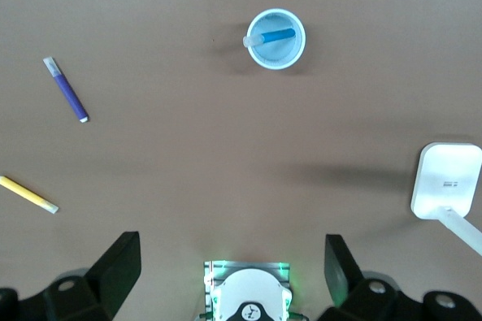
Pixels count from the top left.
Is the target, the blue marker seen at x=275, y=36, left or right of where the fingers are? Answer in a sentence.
To center on the blue marker seen at x=275, y=36, the arm must translate right.
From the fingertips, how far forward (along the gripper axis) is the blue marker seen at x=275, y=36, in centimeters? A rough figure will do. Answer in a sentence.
Depth-wise, along the approach, the blue marker seen at x=275, y=36 lies in front of the fingers by 37 centimeters.
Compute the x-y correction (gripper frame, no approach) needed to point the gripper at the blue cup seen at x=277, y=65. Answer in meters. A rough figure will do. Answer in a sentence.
It's 0.05 meters right and 0.12 meters up in the gripper's frame.
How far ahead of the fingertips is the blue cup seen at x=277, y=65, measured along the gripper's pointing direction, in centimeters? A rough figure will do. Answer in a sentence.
The axial distance from the jaws to the blue cup seen at x=277, y=65 is 36 centimeters.
